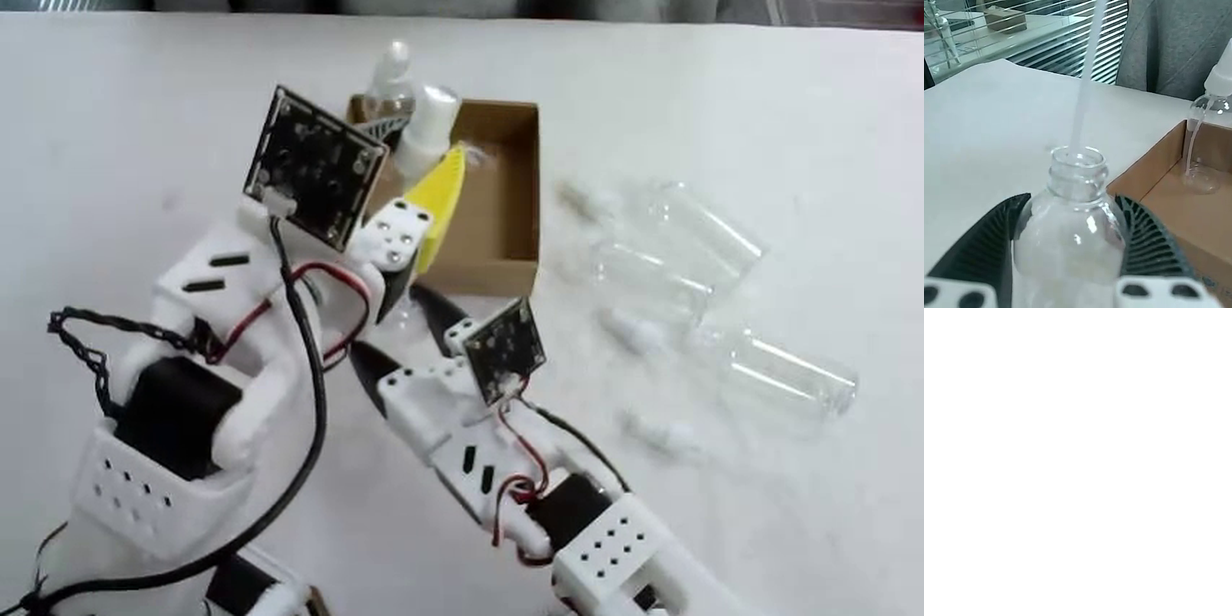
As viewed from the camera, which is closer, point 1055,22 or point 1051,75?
point 1051,75

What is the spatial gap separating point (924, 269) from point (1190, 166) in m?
0.267

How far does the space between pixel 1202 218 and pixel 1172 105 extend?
8.71 inches

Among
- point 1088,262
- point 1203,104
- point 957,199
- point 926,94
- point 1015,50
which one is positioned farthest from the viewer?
point 1015,50

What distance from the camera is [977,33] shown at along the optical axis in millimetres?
772

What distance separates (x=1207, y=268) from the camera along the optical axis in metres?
0.187

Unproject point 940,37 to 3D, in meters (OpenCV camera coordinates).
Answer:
(-0.333, -0.282, 0.692)

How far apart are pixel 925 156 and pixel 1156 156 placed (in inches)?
12.23

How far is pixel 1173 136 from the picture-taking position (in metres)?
0.308

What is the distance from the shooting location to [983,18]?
78.2cm

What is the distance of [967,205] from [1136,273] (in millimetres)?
267

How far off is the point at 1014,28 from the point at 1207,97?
0.759m

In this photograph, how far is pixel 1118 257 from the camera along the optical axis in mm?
103

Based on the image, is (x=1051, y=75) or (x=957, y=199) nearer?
(x=957, y=199)

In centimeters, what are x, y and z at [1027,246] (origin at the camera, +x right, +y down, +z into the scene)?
(-1.8, 3.4, 10.5)

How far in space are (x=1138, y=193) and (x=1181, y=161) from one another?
83mm

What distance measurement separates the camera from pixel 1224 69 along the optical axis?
22.8cm

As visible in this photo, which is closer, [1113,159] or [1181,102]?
[1113,159]

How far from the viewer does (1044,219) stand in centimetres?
10.5

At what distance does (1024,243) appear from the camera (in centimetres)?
10.5

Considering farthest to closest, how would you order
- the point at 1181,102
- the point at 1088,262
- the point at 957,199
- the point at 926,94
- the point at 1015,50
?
the point at 1015,50, the point at 926,94, the point at 1181,102, the point at 957,199, the point at 1088,262

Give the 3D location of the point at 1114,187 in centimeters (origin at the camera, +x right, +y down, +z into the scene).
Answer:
(3.2, 2.9, 24.9)

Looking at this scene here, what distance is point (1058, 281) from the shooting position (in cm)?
10.4
